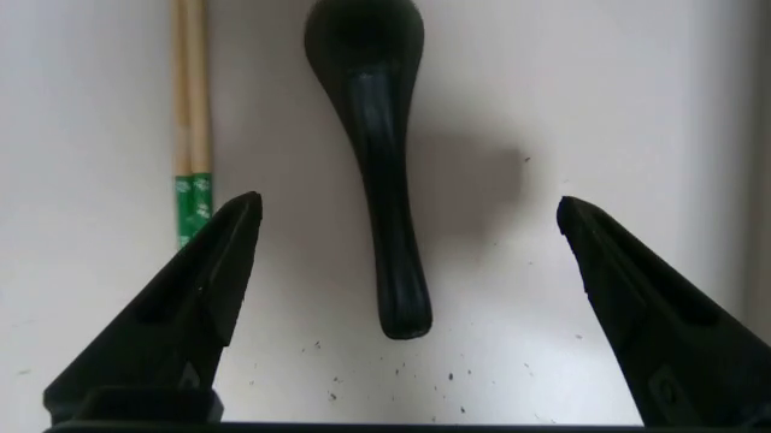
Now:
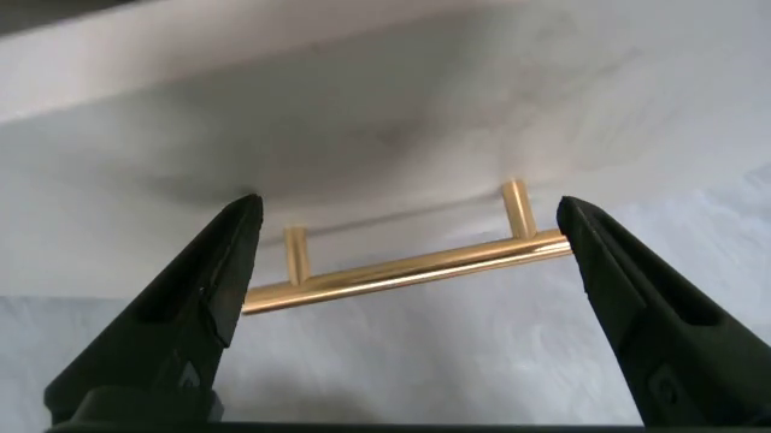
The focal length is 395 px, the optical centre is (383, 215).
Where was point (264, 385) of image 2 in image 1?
hidden
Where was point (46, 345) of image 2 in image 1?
out of view
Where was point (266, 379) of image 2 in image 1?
hidden
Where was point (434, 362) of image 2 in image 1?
hidden
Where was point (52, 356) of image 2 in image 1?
out of view
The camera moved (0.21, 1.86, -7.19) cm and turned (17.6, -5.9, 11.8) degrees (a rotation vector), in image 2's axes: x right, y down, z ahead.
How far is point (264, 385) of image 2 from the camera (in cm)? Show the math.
Same point in image 1: hidden, so can't triangulate
Depth ≈ 60.0 cm
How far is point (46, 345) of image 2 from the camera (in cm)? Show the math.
Same point in image 1: out of view, so can't triangulate
Depth ≈ 66.1 cm
